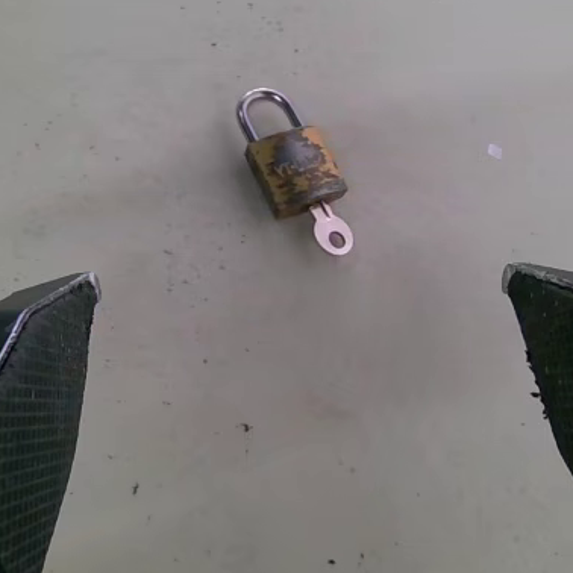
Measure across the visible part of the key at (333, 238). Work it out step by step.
Real size ≈ 1.5 cm
Opposite edges: (330, 206), (336, 256)
Size in pixels = √((336 - 330)² + (256 - 206)²) = 50 px
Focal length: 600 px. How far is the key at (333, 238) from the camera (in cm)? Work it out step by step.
Depth = focal length × real size / size in pixels = 600 × 1.5 / 50 = 18.0 cm
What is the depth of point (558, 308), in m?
0.09
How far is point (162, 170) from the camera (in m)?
0.18
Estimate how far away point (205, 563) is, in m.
0.13
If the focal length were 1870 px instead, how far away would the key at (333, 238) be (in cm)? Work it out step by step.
Depth = focal length × real size / size in pixels = 1870 × 1.5 / 50 = 56.1 cm
